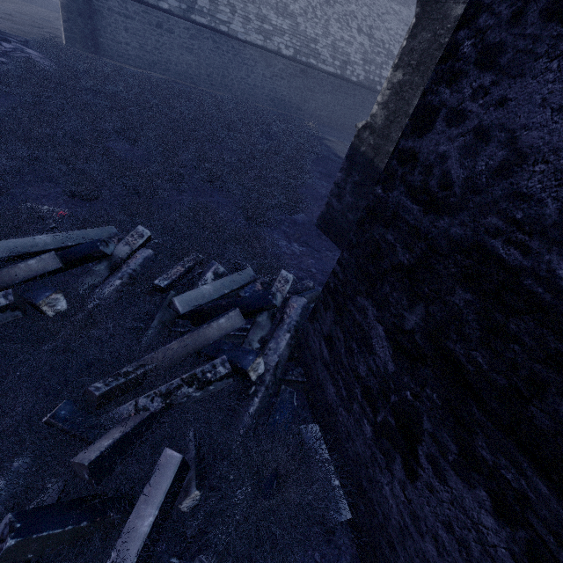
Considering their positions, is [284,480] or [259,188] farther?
[259,188]

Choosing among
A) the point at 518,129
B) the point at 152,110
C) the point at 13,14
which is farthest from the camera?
the point at 13,14

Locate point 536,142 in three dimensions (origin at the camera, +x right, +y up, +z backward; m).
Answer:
(1.12, 0.61, -1.24)

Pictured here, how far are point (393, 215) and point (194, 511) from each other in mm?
2579

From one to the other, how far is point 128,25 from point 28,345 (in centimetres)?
1935

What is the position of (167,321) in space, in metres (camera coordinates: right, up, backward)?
(-1.25, -0.44, -3.08)

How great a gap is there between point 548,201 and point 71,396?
10.0 feet

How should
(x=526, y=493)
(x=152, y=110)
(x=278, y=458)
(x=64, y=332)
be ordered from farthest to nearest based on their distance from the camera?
(x=152, y=110), (x=64, y=332), (x=278, y=458), (x=526, y=493)

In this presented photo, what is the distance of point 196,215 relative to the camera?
477 centimetres

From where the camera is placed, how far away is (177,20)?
587 inches

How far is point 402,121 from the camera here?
459 cm

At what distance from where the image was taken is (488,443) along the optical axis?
1346 mm

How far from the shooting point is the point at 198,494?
6.53ft

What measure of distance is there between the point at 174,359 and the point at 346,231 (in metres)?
4.39

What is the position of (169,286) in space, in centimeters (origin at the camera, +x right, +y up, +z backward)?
(-135, -6, -338)

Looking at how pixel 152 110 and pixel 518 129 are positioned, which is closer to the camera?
pixel 518 129

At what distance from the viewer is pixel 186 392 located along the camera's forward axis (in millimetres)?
2295

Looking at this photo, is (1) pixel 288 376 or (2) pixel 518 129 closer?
(2) pixel 518 129

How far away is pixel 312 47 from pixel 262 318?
20785mm

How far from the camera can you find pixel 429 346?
1.67 metres

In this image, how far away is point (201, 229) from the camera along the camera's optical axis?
4520 mm

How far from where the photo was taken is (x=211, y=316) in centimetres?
324

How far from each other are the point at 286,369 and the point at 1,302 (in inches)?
105
